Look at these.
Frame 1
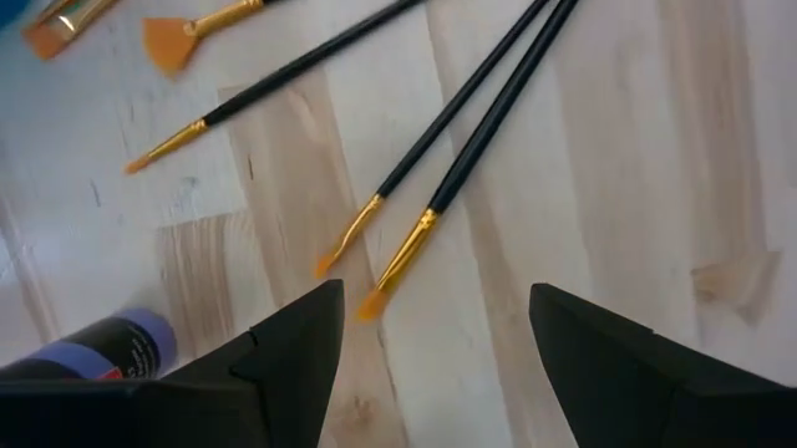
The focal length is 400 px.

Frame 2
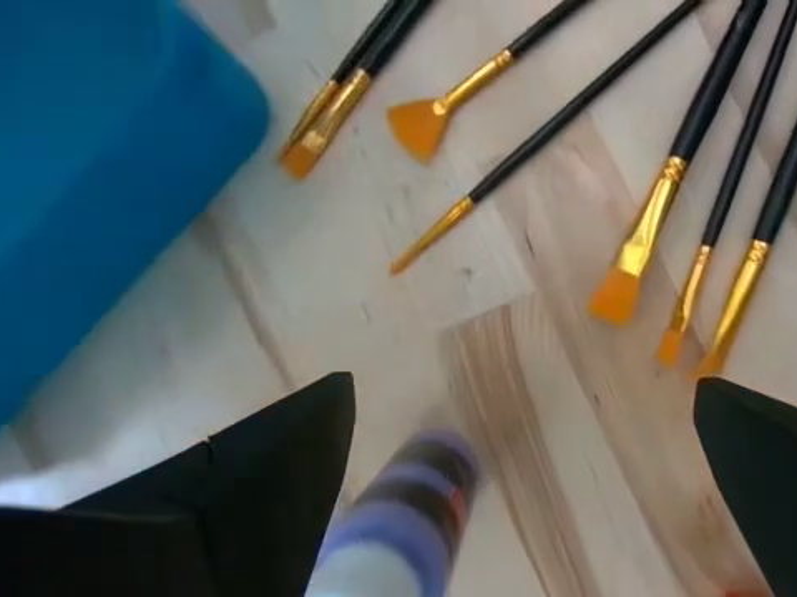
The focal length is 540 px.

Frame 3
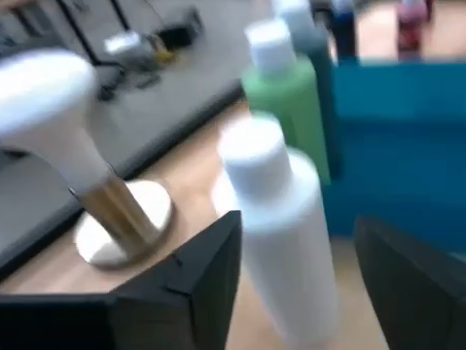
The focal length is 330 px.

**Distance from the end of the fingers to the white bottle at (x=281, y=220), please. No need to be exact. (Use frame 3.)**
3 centimeters

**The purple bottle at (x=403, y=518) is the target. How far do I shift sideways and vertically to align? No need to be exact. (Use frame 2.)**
3 centimeters left / 4 centimeters down

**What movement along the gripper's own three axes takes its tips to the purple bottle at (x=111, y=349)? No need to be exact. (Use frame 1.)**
11 centimeters left / 3 centimeters down / 2 centimeters forward

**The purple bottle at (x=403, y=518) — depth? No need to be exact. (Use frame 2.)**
13 centimeters

